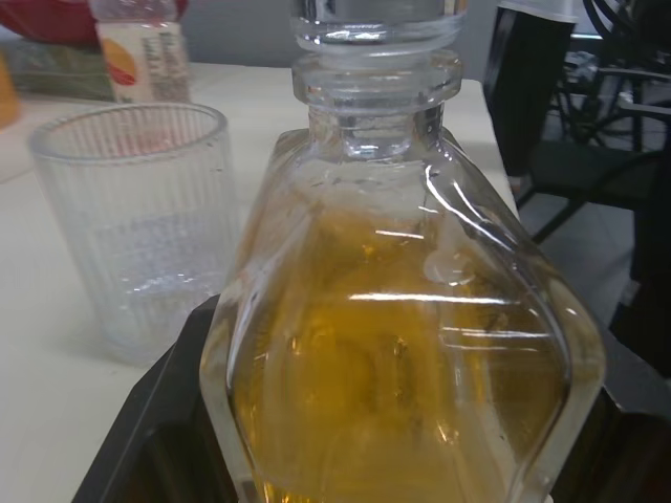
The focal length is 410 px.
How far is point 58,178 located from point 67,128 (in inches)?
1.38

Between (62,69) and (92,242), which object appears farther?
(62,69)

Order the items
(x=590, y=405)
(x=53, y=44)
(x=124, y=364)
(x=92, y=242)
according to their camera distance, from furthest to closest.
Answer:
1. (x=53, y=44)
2. (x=124, y=364)
3. (x=92, y=242)
4. (x=590, y=405)

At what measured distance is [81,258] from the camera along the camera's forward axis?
0.510ft

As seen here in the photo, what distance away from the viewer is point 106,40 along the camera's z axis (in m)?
0.322

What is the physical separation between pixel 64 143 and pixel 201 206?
60 millimetres

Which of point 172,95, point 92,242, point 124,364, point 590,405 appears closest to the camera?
point 590,405

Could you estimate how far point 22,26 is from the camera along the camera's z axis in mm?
462

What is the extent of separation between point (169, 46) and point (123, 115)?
0.189 m

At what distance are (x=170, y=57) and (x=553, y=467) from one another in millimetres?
368

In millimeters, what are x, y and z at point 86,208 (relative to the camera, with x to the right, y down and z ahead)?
(-85, -14, 142)

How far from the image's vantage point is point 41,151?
139 millimetres

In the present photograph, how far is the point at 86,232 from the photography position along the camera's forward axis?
147 mm

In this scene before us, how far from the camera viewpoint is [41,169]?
0.464 feet

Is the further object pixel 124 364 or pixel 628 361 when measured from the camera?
pixel 124 364

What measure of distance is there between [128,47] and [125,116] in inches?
7.28

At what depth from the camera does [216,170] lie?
15.3cm

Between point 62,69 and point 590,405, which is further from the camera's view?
point 62,69

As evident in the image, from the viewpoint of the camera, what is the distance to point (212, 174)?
0.498 ft

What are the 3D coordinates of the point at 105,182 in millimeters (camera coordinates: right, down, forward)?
(-75, -22, 136)

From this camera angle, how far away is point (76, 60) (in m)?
0.488

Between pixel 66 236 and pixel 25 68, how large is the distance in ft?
1.671

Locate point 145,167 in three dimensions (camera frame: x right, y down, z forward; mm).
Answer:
(-62, -27, 136)
